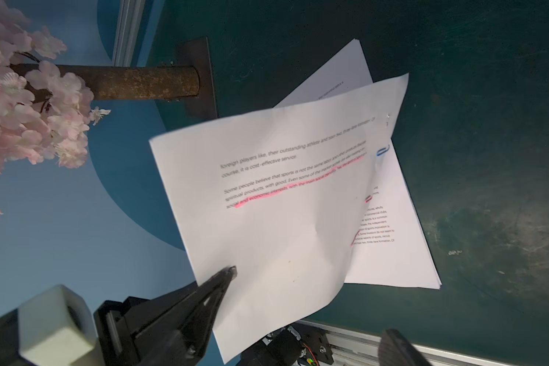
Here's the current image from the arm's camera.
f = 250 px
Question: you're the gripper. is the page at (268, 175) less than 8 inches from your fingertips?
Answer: Yes.

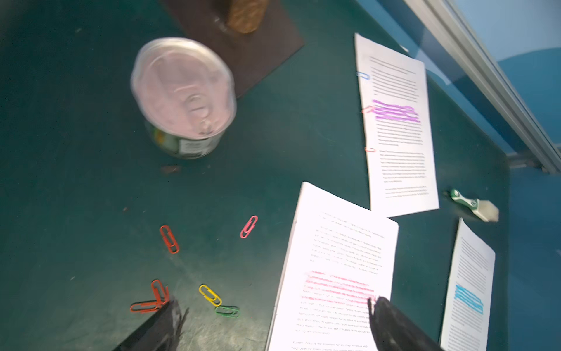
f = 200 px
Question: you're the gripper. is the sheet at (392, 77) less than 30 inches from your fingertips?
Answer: Yes.

